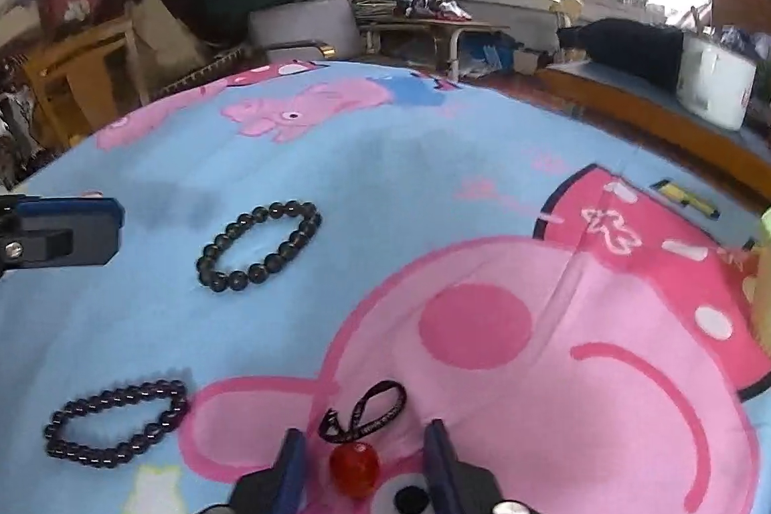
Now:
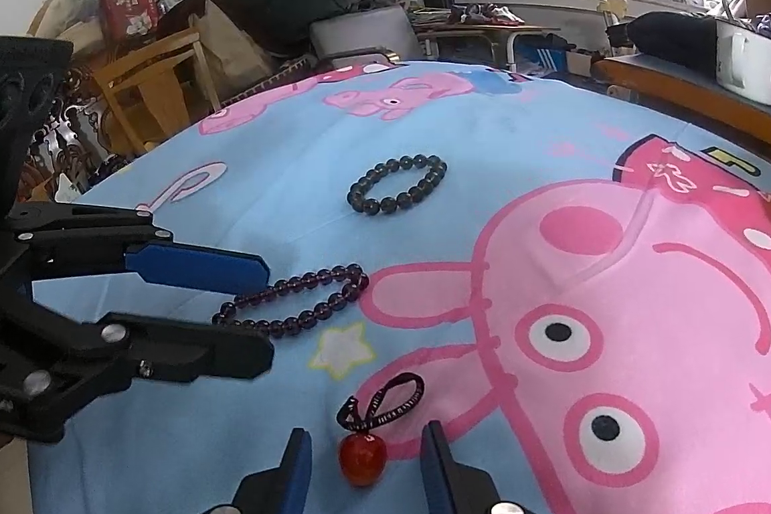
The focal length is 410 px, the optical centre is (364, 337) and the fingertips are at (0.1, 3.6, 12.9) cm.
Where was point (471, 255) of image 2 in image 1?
[320, 367]
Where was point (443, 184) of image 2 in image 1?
[312, 247]
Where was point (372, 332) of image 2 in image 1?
[187, 482]
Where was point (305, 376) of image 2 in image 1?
out of view
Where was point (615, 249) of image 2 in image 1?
[517, 357]
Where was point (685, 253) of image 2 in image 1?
[613, 358]
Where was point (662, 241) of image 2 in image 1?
[584, 341]
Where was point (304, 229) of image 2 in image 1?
[141, 309]
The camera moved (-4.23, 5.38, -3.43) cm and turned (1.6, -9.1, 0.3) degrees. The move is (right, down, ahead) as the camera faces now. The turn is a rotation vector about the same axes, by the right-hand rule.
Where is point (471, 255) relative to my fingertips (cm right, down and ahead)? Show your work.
In image 1: (320, 367)
Lens distortion: small
With the camera's turn undone = (320, 367) rotated by (-1.6, 9.1, -0.3) degrees = (385, 378)
Parallax in y = 378 - 255 = 123 px
Pixels from centre = 378 - 337 = 41 px
Depth = (focal length · move down - pixels from centre · move ahead) / parallax = (410 · 5.38 - 41 · (-3.43)) / 123 = (2205.8 - (-140.63)) / 123 = 2346.43 / 123 = 19.1 cm
Right of the camera ≈ 5.2 cm
Down from the camera ≈ -4.0 cm
Offset = (right, down, depth) - fingertips = (5.2, -4.0, 19.1) - (0.1, 3.6, 12.9) = (5.1, -7.6, 6.2) cm
Is that point where the fingertips would close? no
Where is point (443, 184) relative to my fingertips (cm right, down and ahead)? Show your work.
In image 1: (312, 247)
Lens distortion: too large to triangulate
Depth ≈ 23.5 cm
Right of the camera ≈ 4.9 cm
Down from the camera ≈ -9.4 cm
Offset = (right, down, depth) - fingertips = (4.9, -9.4, 23.5) - (0.1, 3.6, 12.9) = (4.8, -13.0, 10.6) cm
Is that point where the fingertips would close? no
